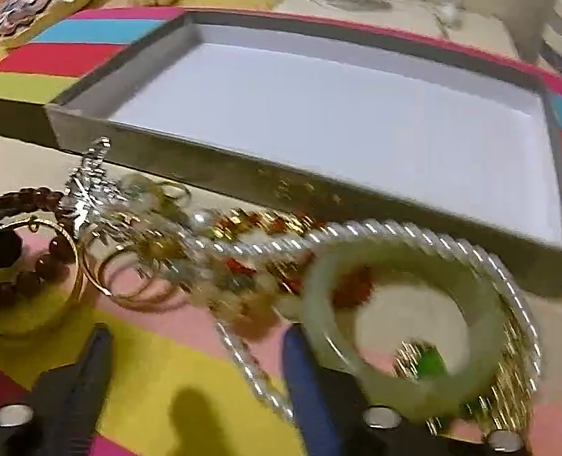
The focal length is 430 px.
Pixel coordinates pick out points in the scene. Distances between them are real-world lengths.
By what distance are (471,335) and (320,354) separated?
6.4 centimetres

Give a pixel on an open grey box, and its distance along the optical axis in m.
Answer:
(192, 168), 0.206 m

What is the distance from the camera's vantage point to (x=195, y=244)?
0.16m

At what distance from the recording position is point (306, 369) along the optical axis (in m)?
0.10

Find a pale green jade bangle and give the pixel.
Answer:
[408,258]

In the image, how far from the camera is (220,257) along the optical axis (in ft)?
0.52

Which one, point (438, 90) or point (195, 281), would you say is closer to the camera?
point (195, 281)

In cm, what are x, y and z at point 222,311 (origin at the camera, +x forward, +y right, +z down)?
(14.9, -2.0, 3.0)

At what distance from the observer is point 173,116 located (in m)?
0.26

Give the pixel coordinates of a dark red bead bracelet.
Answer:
[5, 200]

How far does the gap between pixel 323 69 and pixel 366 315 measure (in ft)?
0.66

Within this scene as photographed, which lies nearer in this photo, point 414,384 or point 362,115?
point 414,384

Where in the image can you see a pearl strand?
(254, 369)

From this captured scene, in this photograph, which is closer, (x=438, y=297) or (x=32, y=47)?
(x=438, y=297)

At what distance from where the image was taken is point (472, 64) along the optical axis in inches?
10.65

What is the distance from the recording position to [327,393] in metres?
0.09

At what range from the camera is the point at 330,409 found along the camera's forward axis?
82 millimetres

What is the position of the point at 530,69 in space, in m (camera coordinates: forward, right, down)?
(0.332, 0.241, -0.144)

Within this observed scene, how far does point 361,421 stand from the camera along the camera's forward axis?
0.08m

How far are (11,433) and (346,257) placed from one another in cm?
12.5

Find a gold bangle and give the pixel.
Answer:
[76,258]

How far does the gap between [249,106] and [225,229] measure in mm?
109
